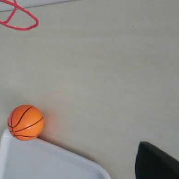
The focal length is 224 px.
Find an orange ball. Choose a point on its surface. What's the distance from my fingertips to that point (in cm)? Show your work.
Where the fingertips would meet: at (58, 160), depth ≈ 12.0 cm
Orange ball: at (25, 121), depth ≈ 32.5 cm
Ahead = object depth − fingertip depth = 32.5 − 12.0 = 20.5 cm
Right of the fingertips ≈ -4.8 cm
Down from the fingertips ≈ -0.1 cm
Distance = √(ahead² + right² + down²) = √(20.5² + (-4.8)² + (-0.1)²) = 21.1 cm
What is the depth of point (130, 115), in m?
0.269
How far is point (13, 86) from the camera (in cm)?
45.7
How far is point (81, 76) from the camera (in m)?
0.330
